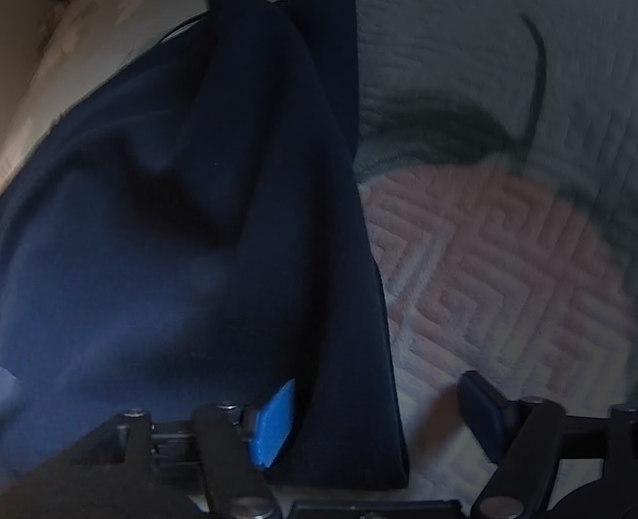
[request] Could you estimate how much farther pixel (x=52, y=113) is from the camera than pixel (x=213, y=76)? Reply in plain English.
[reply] Subtracting the depth of pixel (x=213, y=76) from that of pixel (x=52, y=113) gives 35.0cm.
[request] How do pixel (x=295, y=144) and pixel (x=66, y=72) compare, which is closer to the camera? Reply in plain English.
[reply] Measured from the camera, the closer of pixel (x=295, y=144) and pixel (x=66, y=72) is pixel (x=295, y=144).
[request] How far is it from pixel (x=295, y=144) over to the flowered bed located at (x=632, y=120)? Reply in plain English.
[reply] distance from pixel (x=295, y=144) to the flowered bed located at (x=632, y=120) is roughly 14.5cm
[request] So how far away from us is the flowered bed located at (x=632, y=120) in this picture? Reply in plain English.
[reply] Seen from the camera, the flowered bed located at (x=632, y=120) lies at a depth of 14.1cm.
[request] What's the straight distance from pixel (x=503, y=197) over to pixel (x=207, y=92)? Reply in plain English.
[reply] In the real scene, pixel (x=503, y=197) and pixel (x=207, y=92) are separated by 13.5cm, point to point.
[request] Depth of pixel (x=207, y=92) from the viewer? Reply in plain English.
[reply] In this image, the depth of pixel (x=207, y=92) is roughly 17.4cm.
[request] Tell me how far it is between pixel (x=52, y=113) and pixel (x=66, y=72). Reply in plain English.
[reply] Measured in 3D, the distance from pixel (x=52, y=113) to pixel (x=66, y=72) is 9.4cm.
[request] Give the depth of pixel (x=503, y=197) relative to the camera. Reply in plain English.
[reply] The camera sees pixel (x=503, y=197) at a depth of 16.1cm.
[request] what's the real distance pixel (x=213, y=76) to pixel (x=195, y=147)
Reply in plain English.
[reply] Going straight from pixel (x=213, y=76) to pixel (x=195, y=147) covers 3.4cm.
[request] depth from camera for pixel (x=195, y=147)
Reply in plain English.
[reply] Pixel (x=195, y=147) sits 17.4cm from the camera.
